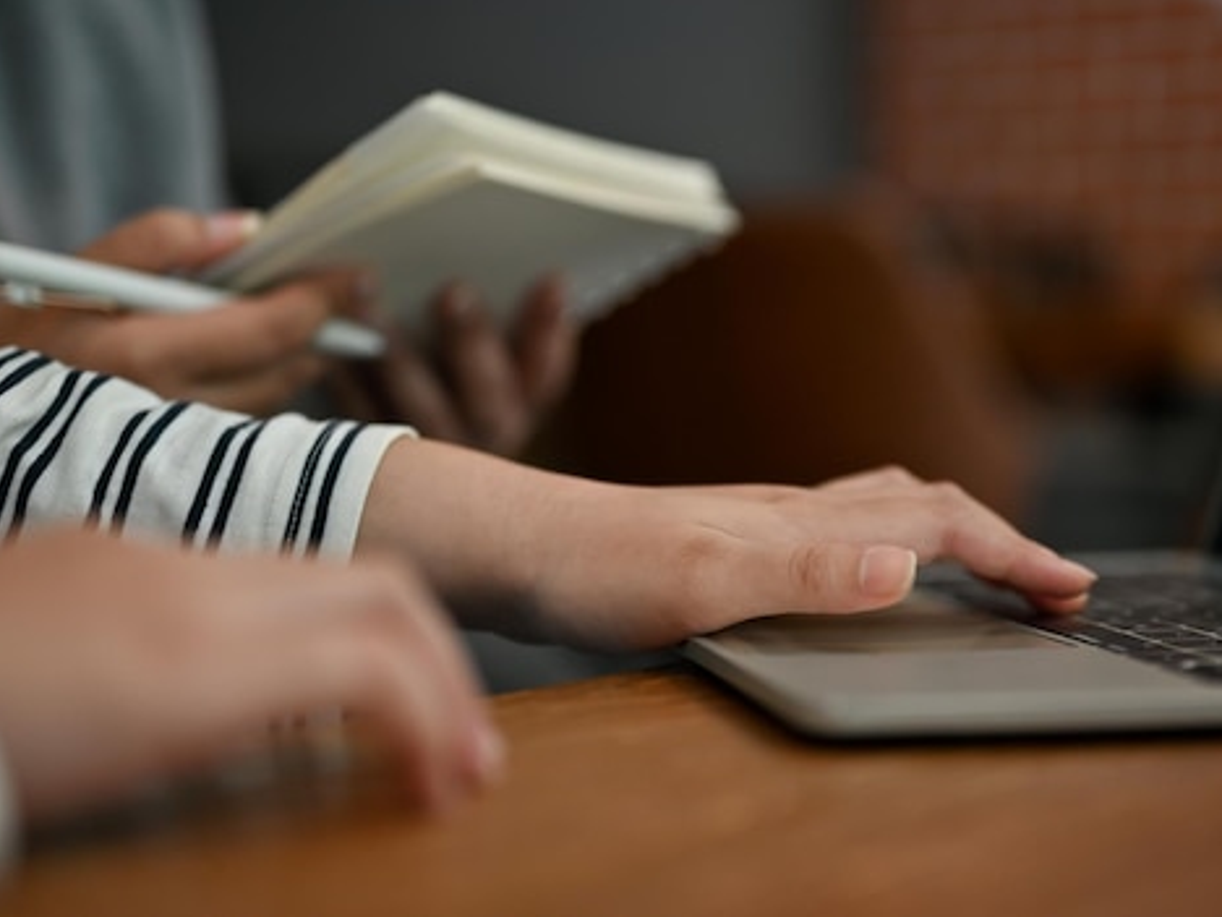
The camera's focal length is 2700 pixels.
If you measured straight from the open book at pixel [486, 212] to the laptop trackpad at pixel [891, 630] with a ruler, what would you get, in cm? A rough figure will do. Just the number.
27
Of the open book at pixel [486, 212] and the laptop trackpad at pixel [891, 630], which has the smaller depth?
laptop trackpad
At what distance from the camera does the white pen at pixel [134, 293] appear, in cm? A rough figure will do. Just the number.
87
